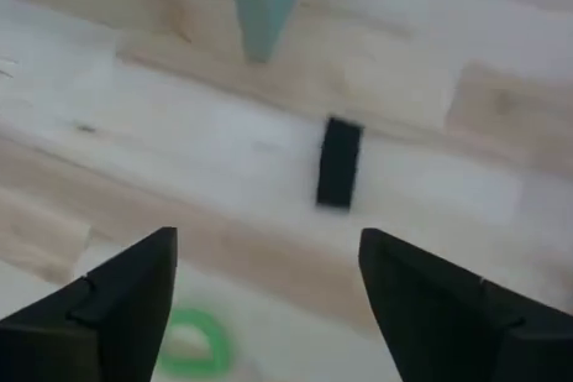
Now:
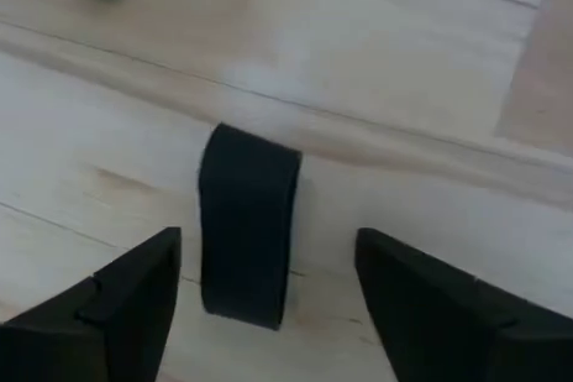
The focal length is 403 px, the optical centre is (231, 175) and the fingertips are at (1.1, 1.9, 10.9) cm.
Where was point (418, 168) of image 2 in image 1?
[412, 140]
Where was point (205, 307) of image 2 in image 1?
[318, 201]
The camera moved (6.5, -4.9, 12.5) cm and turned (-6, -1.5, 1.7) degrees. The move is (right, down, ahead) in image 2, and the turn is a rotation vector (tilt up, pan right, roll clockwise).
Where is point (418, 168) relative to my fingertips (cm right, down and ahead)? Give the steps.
In image 1: (412, 140)
Lens distortion: small
Corrected for the turn = (412, 140) rotated by (6, 1.5, -1.7) degrees = (426, 91)
Shift in y = 91 - 168 = -77 px
Pixels from centre = 91 - 175 = -84 px
Depth = (focal length · move down - pixels from centre · move ahead) / shift = (403 · (-4.9) - (-84) · 12.5) / (-77) = (-1974.7 - (-1050)) / (-77) = -924.7 / (-77) = 12.0 cm
Right of the camera = (x - centre x) · depth / focal length = (418 - 231) · 12.0 / 403 = 5.6 cm
Down from the camera = (y - centre y) · depth / focal length = (168 - 175) · 12.0 / 403 = -0.2 cm
Offset = (right, down, depth) - fingertips = (5.6, -0.2, 12.0) - (1.1, 1.9, 10.9) = (4.5, -2.1, 1.1) cm
Is that point where the fingertips would close? no
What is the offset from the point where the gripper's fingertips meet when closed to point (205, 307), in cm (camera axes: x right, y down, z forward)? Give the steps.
In image 1: (318, 201)
Lens distortion: small
Corrected for the turn = (318, 201) rotated by (6, 1.5, -1.7) degrees = (329, 156)
Shift in y = 156 - 307 = -151 px
Pixels from centre = 156 - 175 = -19 px
Depth = (focal length · move down - pixels from centre · move ahead) / shift = (403 · (-4.9) - (-19) · 12.5) / (-151) = (-1974.7 - (-237.5)) / (-151) = -1737.2 / (-151) = 11.5 cm
Right of the camera = (x - centre x) · depth / focal length = (205 - 231) · 11.5 / 403 = -0.7 cm
Down from the camera = (y - centre y) · depth / focal length = (307 - 175) · 11.5 / 403 = 3.8 cm
Offset = (right, down, depth) - fingertips = (-0.7, 3.8, 11.5) - (1.1, 1.9, 10.9) = (-1.8, 1.9, 0.6) cm
Is that point where the fingertips would close? no
